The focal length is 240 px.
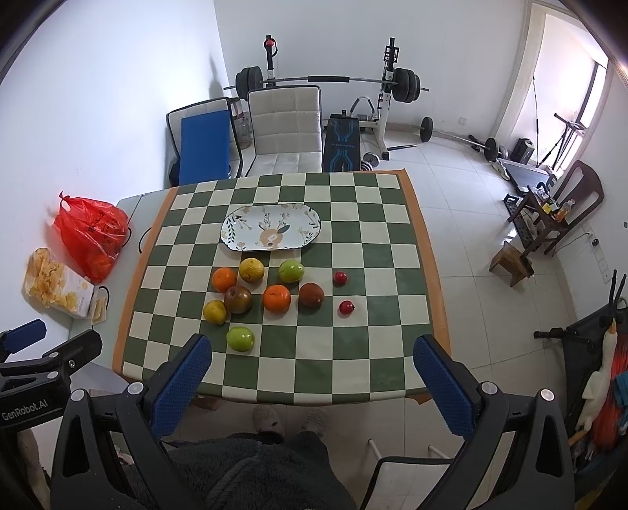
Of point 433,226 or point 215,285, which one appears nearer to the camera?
point 215,285

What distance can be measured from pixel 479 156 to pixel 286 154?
88.70 inches

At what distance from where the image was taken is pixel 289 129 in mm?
1182

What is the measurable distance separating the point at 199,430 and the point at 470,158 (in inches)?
125.80

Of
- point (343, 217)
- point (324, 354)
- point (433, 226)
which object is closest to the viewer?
point (324, 354)

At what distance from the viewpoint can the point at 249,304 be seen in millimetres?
513

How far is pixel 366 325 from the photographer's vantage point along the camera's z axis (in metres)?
0.510

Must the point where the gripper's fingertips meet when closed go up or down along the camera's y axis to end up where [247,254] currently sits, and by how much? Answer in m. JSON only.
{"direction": "up", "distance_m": 0.067}

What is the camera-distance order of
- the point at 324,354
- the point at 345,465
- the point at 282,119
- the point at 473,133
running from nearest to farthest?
the point at 324,354 → the point at 345,465 → the point at 282,119 → the point at 473,133

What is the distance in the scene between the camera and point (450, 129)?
2.067m

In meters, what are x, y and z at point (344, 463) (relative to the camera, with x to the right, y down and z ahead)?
(0.151, 0.926, 0.846)

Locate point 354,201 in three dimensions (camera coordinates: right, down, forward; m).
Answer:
(0.125, -0.191, 0.692)

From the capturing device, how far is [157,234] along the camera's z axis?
2.175 ft

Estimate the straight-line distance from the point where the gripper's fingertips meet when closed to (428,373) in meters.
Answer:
0.064

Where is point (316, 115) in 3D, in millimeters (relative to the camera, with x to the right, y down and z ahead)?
(23, -799, 1103)

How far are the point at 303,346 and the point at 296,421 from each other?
28.38 inches

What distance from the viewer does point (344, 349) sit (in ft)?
1.594

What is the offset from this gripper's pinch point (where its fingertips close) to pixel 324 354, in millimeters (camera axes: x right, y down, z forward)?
(24, 148, 354)

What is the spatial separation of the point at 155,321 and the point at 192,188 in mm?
484

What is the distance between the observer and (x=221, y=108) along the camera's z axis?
102.4 centimetres

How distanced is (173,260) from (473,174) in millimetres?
2482

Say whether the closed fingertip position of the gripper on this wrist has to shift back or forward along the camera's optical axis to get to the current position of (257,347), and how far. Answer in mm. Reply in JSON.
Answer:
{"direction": "forward", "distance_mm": 365}

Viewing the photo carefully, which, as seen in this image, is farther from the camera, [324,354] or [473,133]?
[473,133]

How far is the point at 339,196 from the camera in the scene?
704mm

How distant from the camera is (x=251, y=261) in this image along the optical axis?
538 millimetres

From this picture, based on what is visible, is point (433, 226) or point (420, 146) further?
point (420, 146)

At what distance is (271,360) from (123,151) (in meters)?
1.083
